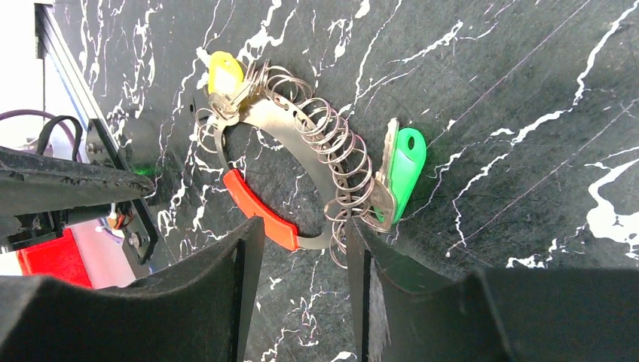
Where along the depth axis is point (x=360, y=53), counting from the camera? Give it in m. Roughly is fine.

0.16 meters.

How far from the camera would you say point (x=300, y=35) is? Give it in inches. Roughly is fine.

7 inches.

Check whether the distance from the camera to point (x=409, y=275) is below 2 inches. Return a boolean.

False

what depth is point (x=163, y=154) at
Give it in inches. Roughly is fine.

12 inches.

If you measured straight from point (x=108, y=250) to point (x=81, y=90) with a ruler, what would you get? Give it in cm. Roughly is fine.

24 centimeters.

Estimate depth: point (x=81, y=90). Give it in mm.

447 millimeters.

